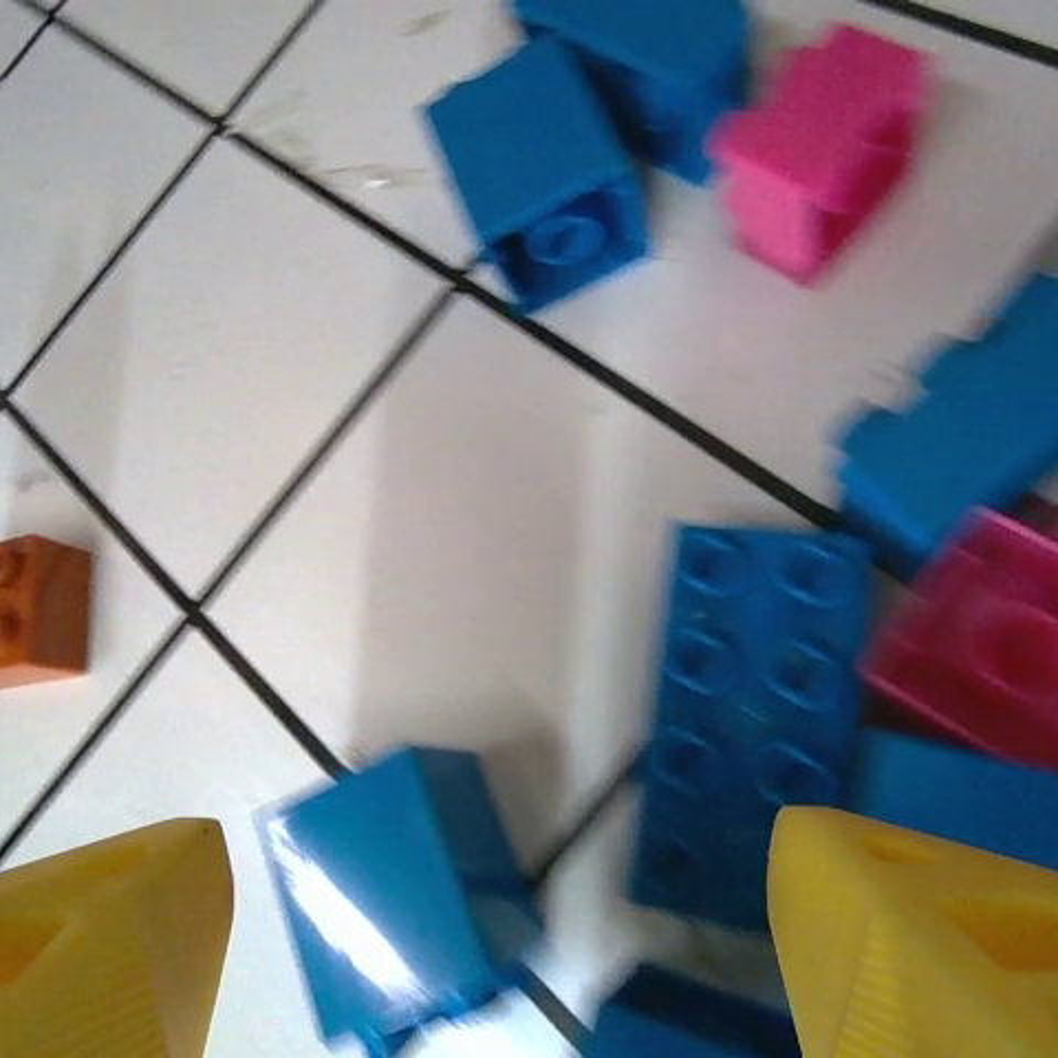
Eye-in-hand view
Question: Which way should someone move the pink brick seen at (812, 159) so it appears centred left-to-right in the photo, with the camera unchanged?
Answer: left

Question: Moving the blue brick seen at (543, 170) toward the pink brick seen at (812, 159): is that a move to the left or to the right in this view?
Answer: right

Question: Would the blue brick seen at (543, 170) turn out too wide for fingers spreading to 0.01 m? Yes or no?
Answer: Yes

